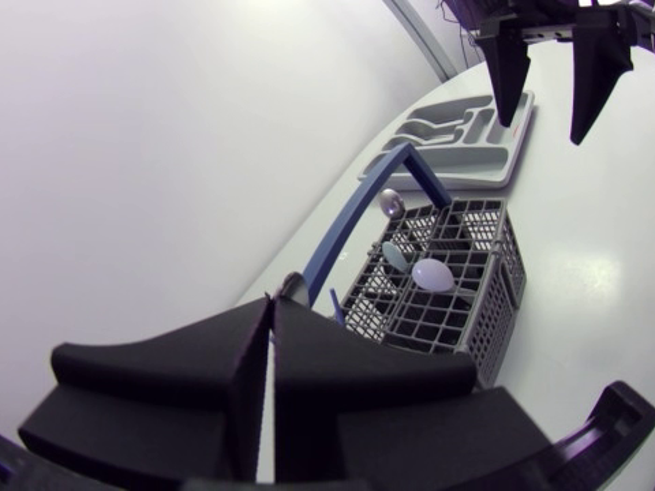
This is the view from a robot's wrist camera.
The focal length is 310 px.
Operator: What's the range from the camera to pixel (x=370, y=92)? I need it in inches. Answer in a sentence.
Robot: Pixel (x=370, y=92) has a depth from the camera of 39 in.
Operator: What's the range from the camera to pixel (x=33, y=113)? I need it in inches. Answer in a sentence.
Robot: Pixel (x=33, y=113) has a depth from the camera of 17 in.
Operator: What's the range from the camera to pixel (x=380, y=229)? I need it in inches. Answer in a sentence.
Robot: Pixel (x=380, y=229) has a depth from the camera of 23 in.
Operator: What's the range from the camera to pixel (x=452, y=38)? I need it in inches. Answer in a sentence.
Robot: Pixel (x=452, y=38) has a depth from the camera of 47 in.
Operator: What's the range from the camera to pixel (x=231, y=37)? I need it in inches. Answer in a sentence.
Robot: Pixel (x=231, y=37) has a depth from the camera of 28 in.
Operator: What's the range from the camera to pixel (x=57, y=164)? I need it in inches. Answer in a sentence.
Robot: Pixel (x=57, y=164) has a depth from the camera of 20 in.
